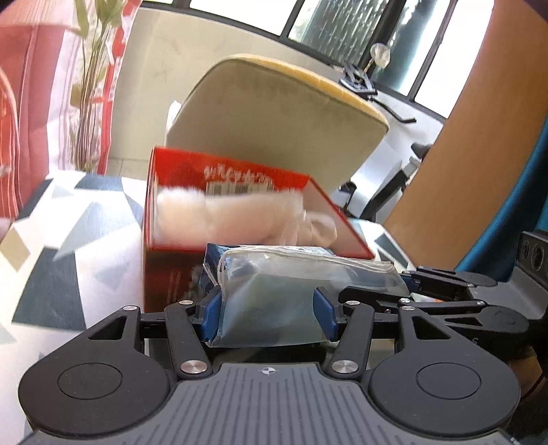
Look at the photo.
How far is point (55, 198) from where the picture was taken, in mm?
Maybe 356 mm.
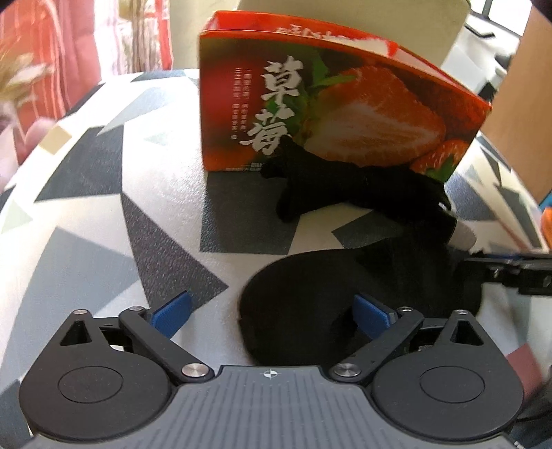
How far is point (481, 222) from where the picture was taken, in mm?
Maybe 256 mm.
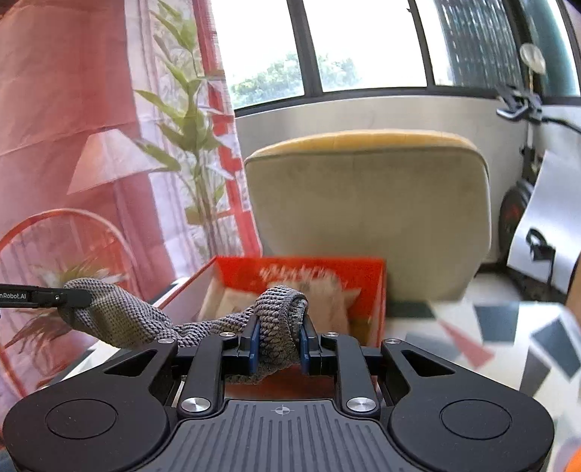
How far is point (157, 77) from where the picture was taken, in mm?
Maybe 623 mm.
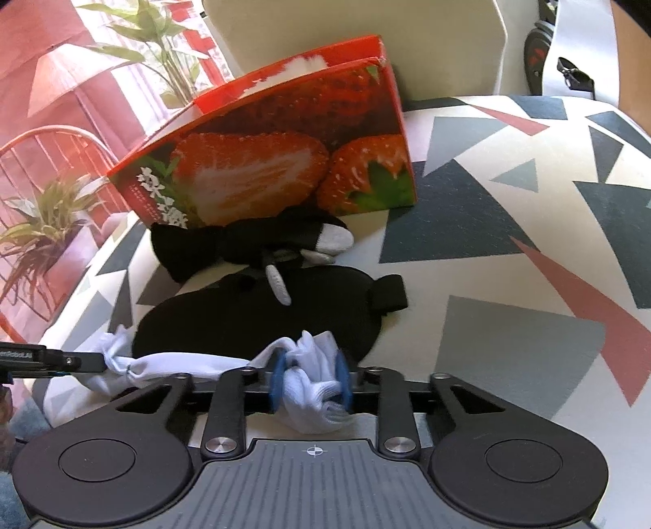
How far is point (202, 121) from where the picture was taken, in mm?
Maybe 213 mm.
